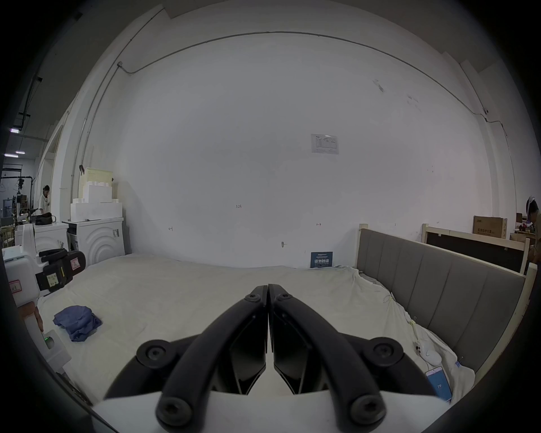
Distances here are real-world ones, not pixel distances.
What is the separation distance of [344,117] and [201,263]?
1758mm

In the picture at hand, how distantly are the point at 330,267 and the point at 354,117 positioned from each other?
1304 millimetres

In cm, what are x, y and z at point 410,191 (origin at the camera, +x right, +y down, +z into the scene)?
(132.7, -24.1, 112.8)

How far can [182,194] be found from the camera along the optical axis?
1230 mm

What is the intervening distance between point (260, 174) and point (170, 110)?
4.007 ft

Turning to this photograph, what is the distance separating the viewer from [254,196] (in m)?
1.203

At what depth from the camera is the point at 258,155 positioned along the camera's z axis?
46.65 inches

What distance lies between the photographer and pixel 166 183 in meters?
1.234

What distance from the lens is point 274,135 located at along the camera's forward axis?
46.03 inches

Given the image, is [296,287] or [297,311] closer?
[297,311]

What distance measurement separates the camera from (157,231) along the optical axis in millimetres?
1256

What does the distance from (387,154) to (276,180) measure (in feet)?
3.449

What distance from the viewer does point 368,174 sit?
1149mm

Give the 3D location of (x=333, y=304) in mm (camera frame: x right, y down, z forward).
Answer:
(287, 403, 630)

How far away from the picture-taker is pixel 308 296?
73.1cm

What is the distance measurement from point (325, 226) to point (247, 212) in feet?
2.001

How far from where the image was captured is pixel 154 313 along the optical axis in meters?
0.479

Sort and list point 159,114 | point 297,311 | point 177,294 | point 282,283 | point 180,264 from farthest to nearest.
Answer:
point 159,114 → point 180,264 → point 282,283 → point 177,294 → point 297,311

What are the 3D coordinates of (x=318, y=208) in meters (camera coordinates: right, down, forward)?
(0.363, -0.067, 1.184)

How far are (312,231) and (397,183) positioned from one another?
3.052 feet

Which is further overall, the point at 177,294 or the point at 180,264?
the point at 180,264

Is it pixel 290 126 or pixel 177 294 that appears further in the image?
pixel 290 126

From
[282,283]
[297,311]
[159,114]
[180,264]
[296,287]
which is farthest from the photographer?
[159,114]
